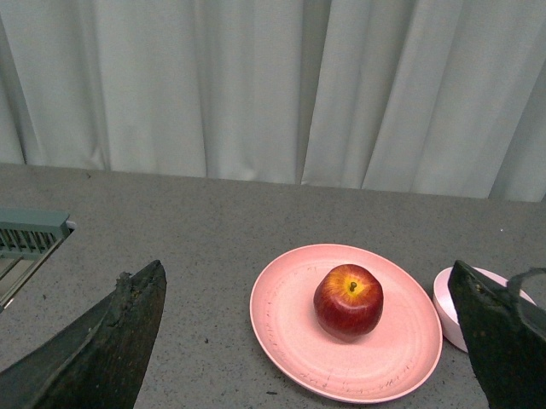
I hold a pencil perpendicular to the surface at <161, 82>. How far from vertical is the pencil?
Around 86 degrees
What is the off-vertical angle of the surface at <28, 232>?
Around 3 degrees
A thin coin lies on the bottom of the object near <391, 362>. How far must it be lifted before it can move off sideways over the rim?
Around 0.023 m
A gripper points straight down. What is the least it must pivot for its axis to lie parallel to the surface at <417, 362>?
Around 60 degrees
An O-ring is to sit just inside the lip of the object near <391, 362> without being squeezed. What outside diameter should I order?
Around 0.221 m
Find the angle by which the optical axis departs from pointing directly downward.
Around 58 degrees
